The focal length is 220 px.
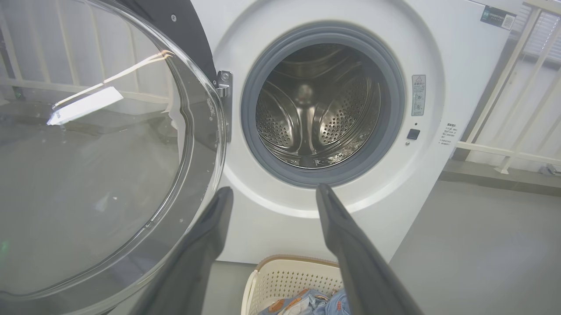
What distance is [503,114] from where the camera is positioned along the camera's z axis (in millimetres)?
1205

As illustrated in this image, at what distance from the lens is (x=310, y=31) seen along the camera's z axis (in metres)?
0.365

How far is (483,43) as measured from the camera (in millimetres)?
354

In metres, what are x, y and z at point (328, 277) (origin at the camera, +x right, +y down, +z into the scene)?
(0.121, 0.295, 0.517)

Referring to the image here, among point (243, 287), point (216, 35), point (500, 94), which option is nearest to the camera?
point (216, 35)

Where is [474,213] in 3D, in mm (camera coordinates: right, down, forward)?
(969, 289, 1030)

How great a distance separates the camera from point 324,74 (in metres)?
0.690

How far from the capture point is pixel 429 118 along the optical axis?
433 mm

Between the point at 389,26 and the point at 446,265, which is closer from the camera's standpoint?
the point at 389,26

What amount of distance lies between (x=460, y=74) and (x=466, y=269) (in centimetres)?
72.3

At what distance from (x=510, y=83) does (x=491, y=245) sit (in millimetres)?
916

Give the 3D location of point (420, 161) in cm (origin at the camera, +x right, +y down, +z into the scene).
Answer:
(30.7, 1.6, 46.0)

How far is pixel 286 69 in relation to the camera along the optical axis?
680 millimetres

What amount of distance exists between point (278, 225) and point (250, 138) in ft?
0.763

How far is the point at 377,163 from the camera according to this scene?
48.5 cm

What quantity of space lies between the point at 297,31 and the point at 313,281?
54.8 cm

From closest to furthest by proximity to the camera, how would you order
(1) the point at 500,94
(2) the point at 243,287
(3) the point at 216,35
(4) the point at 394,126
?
1. (3) the point at 216,35
2. (4) the point at 394,126
3. (2) the point at 243,287
4. (1) the point at 500,94

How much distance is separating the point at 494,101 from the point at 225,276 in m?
1.649

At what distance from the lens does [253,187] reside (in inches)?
20.07

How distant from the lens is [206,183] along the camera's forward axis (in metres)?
0.305

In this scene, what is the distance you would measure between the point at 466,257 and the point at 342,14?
0.952 metres

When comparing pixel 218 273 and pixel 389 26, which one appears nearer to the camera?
pixel 389 26

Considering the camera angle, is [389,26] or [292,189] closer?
[389,26]
